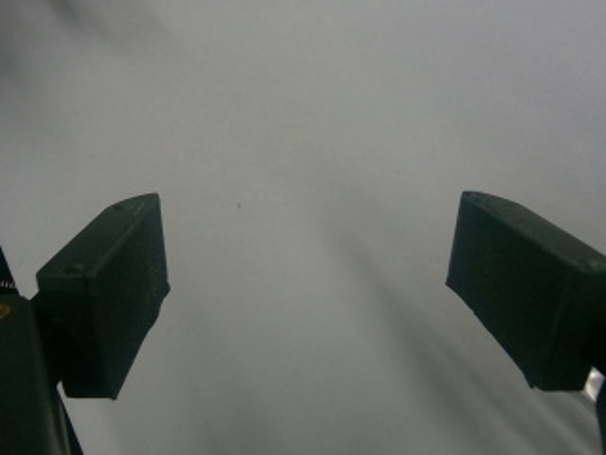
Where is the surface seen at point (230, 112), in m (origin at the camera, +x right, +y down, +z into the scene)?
(-0.037, -0.058, 0.208)

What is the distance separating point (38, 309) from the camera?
70 mm

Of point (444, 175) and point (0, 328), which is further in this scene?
point (444, 175)

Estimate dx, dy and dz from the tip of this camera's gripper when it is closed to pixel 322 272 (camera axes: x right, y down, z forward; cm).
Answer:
(0.5, 1.1, 5.4)

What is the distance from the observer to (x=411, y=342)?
0.149 m

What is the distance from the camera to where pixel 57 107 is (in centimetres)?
24.1

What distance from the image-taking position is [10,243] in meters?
0.211

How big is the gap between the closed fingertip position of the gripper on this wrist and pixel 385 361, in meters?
0.062

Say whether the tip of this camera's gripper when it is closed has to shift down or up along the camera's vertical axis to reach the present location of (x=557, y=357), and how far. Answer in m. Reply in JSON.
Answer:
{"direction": "down", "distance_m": 0.017}

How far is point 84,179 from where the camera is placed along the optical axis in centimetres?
21.5

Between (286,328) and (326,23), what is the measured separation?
156mm

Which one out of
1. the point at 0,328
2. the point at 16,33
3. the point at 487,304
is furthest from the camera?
the point at 16,33

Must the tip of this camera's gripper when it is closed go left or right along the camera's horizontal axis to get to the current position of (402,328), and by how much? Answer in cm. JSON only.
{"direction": "right", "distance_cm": 3.4}

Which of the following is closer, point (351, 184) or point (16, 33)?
point (351, 184)

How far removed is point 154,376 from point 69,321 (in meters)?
0.108

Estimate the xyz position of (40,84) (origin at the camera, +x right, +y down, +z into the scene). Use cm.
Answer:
(-16.8, -9.2, 25.3)

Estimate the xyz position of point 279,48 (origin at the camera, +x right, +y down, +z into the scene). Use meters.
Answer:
(-0.013, -0.094, 0.216)

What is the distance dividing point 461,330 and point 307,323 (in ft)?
0.181

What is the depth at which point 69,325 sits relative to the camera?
7.0cm

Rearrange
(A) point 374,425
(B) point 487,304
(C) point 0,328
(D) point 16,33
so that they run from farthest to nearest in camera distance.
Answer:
(D) point 16,33 → (A) point 374,425 → (B) point 487,304 → (C) point 0,328

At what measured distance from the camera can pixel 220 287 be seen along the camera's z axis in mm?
174

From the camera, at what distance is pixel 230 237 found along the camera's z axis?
7.15 inches

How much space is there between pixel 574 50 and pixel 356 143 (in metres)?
0.097

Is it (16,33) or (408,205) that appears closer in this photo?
(408,205)

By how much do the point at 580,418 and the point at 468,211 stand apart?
0.276 feet

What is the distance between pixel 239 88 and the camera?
0.695 ft

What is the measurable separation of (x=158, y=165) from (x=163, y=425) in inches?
4.75
